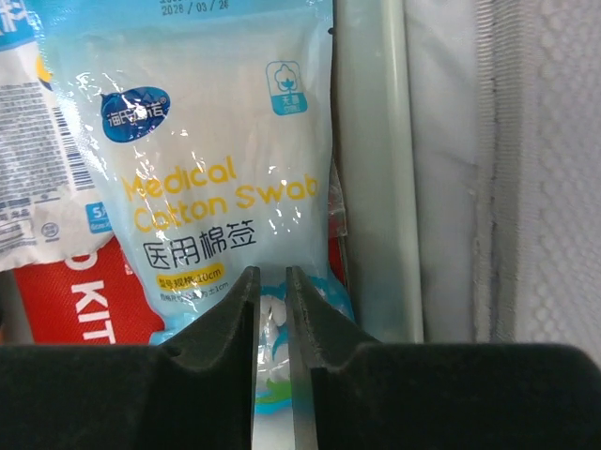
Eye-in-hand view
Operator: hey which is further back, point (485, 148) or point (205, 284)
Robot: Point (205, 284).
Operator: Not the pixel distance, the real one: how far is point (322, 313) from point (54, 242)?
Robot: 0.098 metres.
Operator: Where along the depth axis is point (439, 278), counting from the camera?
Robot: 0.109 metres.
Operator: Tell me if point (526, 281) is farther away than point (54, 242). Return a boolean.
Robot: False
